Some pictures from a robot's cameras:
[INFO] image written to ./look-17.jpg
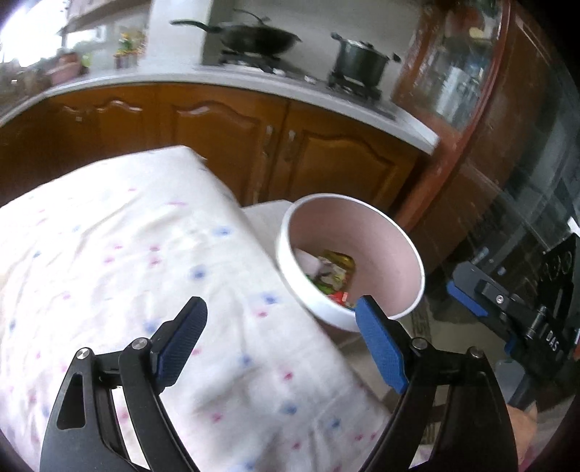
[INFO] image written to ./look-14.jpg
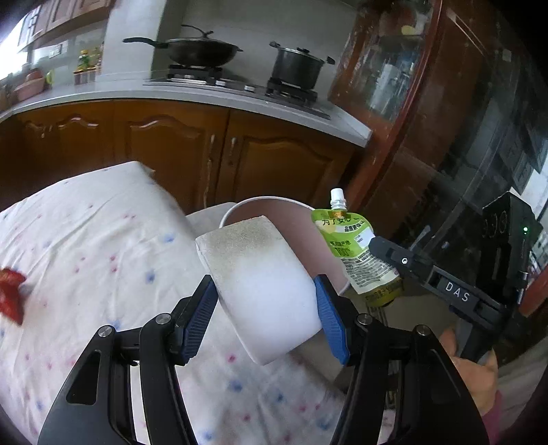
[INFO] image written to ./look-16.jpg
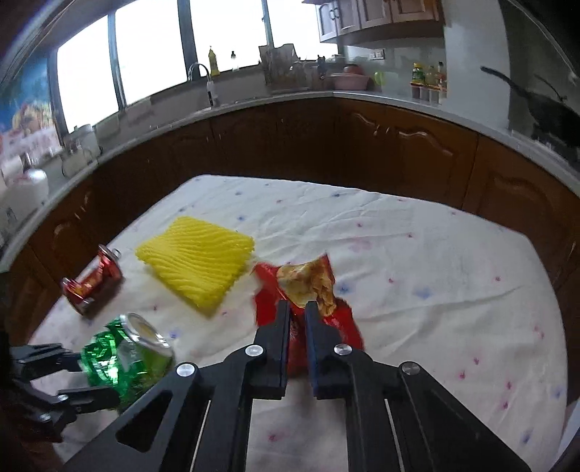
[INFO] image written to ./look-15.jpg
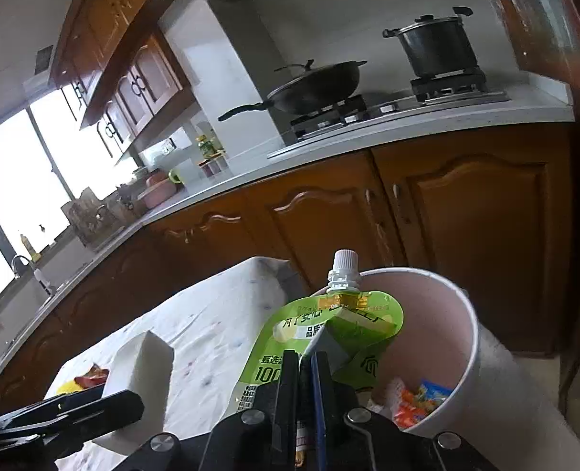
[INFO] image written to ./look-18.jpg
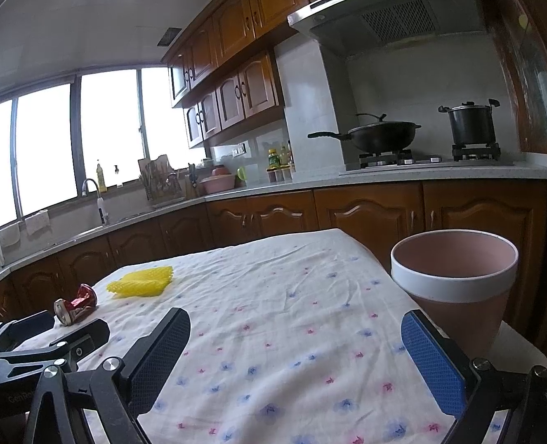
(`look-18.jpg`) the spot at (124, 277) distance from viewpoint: 19.3 inches.
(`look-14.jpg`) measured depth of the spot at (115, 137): 23.9 inches.
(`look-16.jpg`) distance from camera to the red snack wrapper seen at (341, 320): 5.1 inches.
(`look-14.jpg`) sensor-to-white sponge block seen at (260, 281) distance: 4.1 inches.
